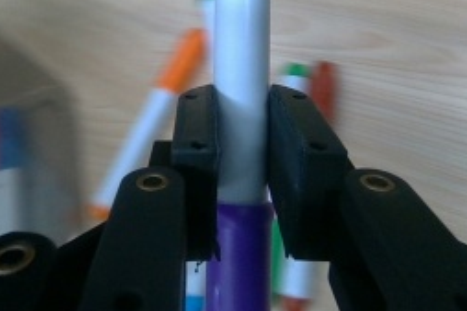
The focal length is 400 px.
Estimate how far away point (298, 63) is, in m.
0.23
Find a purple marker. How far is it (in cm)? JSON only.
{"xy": [238, 273], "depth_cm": 9.1}
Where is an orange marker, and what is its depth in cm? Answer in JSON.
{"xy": [173, 80], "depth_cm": 25.3}
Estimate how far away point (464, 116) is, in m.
0.21
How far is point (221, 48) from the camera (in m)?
0.10
